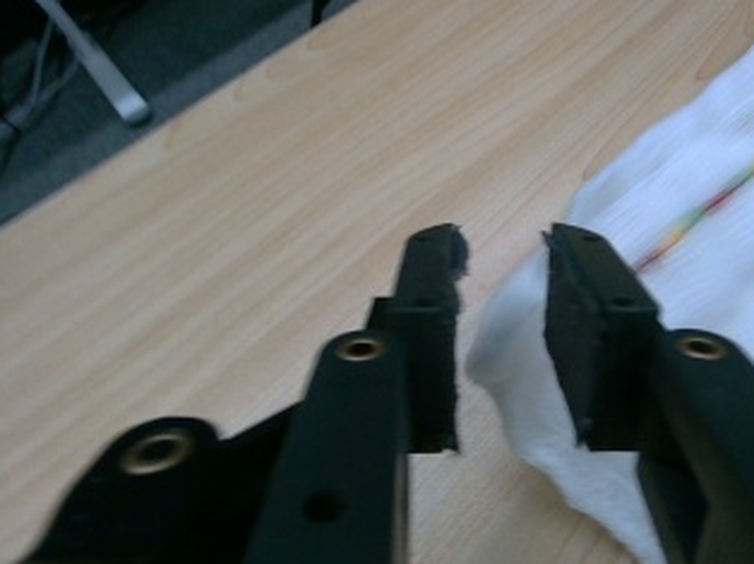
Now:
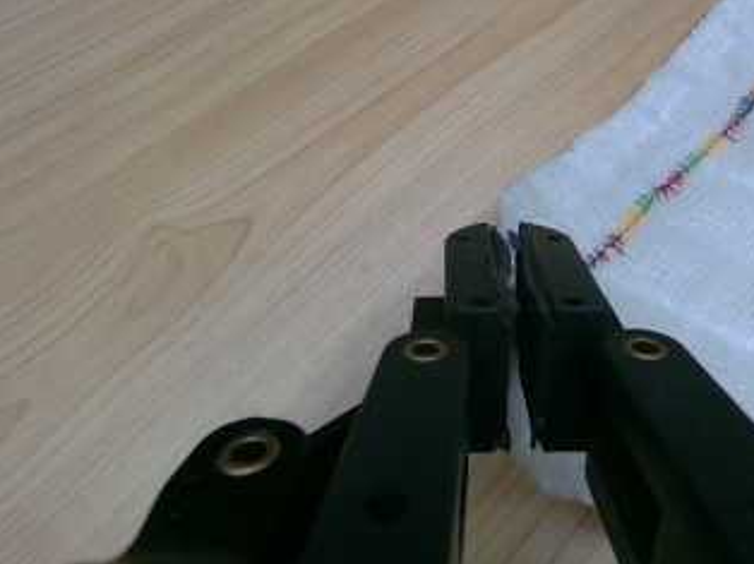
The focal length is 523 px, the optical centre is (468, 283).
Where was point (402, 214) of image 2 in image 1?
hidden
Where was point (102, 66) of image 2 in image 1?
[110, 350]
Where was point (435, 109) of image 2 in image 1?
hidden
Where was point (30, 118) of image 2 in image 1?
[49, 409]
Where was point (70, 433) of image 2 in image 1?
out of view
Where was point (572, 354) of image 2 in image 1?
on the gripper
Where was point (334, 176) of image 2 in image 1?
hidden
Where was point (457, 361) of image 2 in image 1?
on the gripper
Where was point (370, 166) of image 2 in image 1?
hidden
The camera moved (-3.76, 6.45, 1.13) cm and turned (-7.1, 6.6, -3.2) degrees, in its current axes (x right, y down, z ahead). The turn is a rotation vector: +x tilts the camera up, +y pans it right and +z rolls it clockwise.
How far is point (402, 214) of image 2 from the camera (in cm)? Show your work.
Same point in image 1: hidden, so can't triangulate
Depth by eye ≈ 14.4 cm
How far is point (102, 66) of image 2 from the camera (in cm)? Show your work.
Same point in image 1: (110, 350)
Lens distortion: small
Without the rotation = (110, 350) rotated by (7.1, -6.6, 3.2) degrees = (14, 264)
Disparity in y = 264 - 66 = 198 px
Pixels from centre = 264 - 283 = -19 px
Depth = (focal length * move down - pixels from centre * move ahead) / disparity = (523 * 6.45 - (-19) * 1.13) / 198 = (3373.35 - (-21.47)) / 198 = 3394.82 / 198 = 17.1 cm
